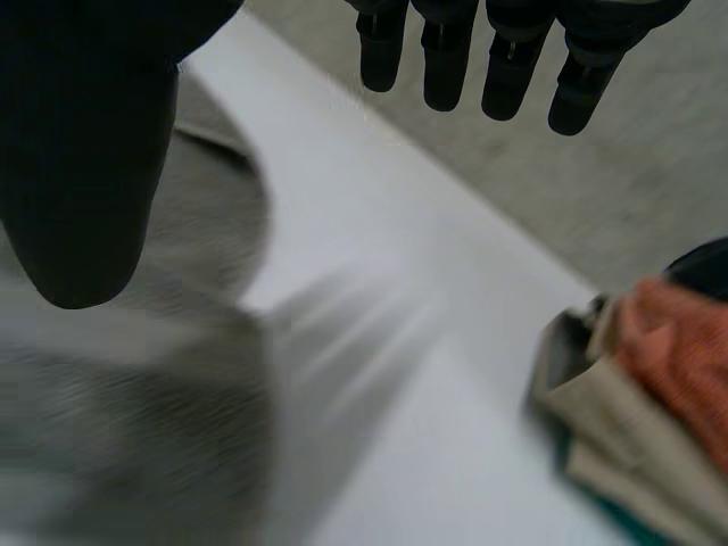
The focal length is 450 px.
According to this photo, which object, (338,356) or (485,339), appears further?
(485,339)

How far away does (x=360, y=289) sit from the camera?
13.08 inches

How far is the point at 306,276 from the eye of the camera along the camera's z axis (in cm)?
31.1

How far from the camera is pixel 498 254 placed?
0.545 metres

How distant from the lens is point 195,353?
0.221 m

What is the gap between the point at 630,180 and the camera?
1.940 ft

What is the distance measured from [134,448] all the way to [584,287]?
2.038 feet

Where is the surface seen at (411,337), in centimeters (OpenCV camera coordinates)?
(3.7, 4.9, 32.3)

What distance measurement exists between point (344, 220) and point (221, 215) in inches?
4.71

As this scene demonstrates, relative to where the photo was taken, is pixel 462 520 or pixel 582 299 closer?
pixel 462 520

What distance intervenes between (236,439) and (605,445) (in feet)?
0.699

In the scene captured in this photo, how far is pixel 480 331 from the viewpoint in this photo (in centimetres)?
38.1

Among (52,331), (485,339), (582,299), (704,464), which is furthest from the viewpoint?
(582,299)

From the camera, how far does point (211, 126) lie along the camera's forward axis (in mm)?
382

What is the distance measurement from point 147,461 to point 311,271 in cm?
16.9

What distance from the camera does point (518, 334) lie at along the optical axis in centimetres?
41.3

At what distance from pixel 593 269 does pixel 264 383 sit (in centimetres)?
57.1

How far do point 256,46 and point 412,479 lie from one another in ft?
2.070

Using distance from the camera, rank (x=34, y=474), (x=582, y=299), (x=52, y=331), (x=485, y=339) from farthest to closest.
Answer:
(x=582, y=299)
(x=485, y=339)
(x=52, y=331)
(x=34, y=474)

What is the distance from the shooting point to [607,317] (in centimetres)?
35.8

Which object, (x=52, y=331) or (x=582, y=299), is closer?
(x=52, y=331)

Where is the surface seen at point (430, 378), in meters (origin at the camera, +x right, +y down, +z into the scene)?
(0.047, 0.073, 0.301)

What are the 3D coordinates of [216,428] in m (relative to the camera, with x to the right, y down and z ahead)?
(-0.064, 0.071, 0.199)
